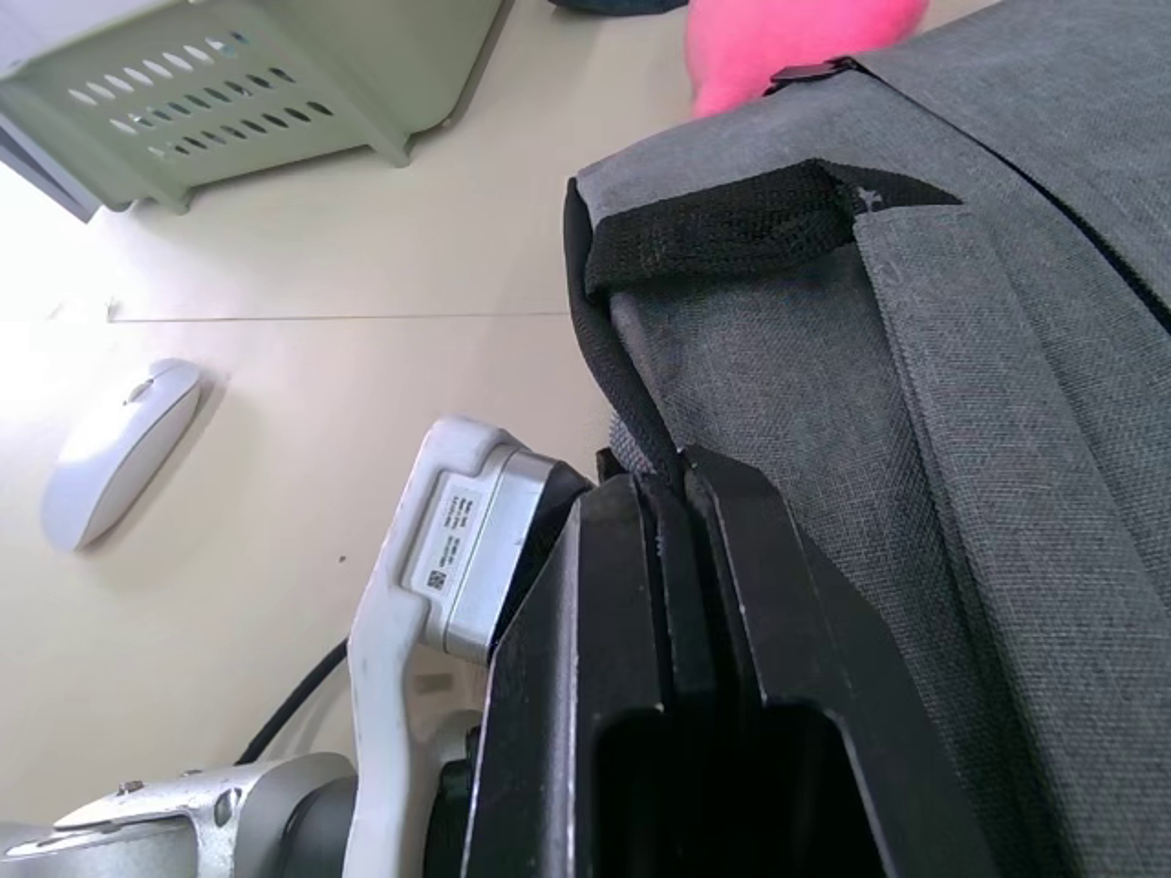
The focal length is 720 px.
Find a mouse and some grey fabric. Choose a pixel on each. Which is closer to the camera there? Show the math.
Mouse: pixel (112, 456), depth ≈ 34.0 cm
Grey fabric: pixel (948, 388), depth ≈ 9.7 cm
Depths: 9.7 < 34.0
Closer: grey fabric
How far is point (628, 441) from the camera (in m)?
0.118
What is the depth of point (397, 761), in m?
0.112
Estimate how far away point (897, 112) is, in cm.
16.5
